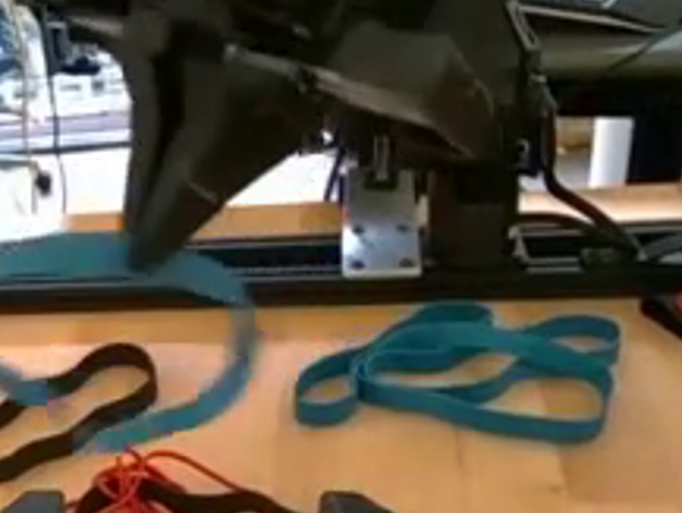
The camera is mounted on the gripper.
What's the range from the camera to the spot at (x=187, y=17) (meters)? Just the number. 0.358
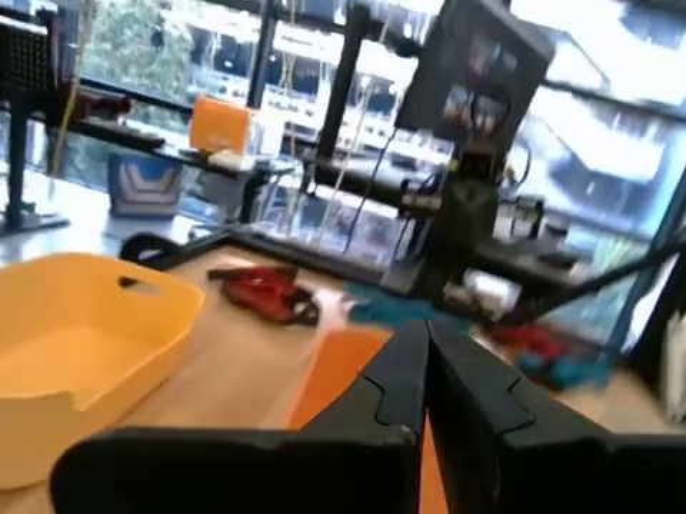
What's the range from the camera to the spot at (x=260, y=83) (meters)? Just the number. 3.174
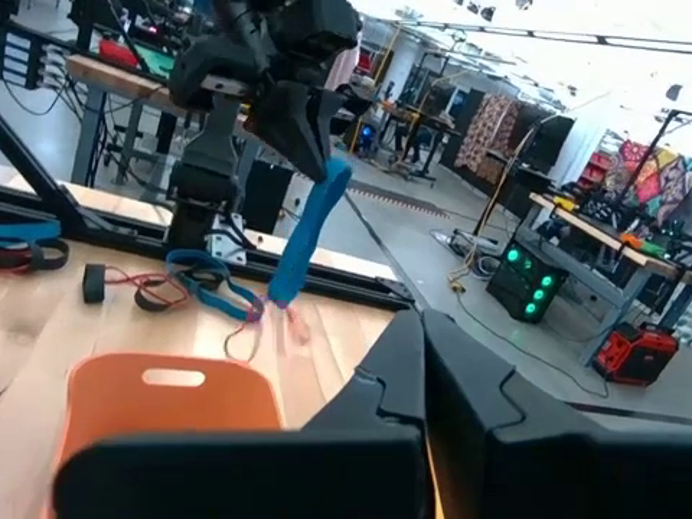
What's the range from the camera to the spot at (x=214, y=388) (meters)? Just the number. 0.394
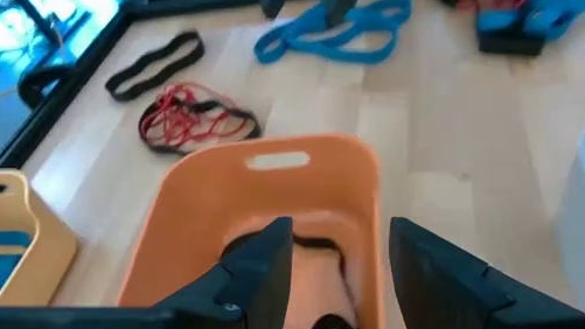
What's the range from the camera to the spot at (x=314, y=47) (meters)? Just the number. 0.433
